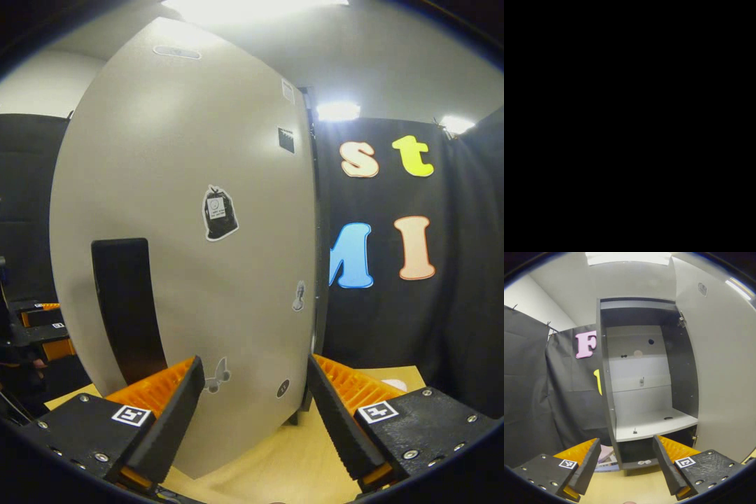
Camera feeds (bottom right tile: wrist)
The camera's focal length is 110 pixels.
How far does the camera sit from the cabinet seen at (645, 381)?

0.686 m

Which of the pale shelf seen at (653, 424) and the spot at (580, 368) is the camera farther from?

The spot at (580, 368)

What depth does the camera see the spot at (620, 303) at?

0.404 m

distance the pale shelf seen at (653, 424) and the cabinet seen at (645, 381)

0.303 m

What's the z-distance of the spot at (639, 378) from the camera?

0.683 m

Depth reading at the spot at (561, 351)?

1.013 m

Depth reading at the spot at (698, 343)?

0.371 m

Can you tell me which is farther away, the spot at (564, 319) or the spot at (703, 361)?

The spot at (564, 319)

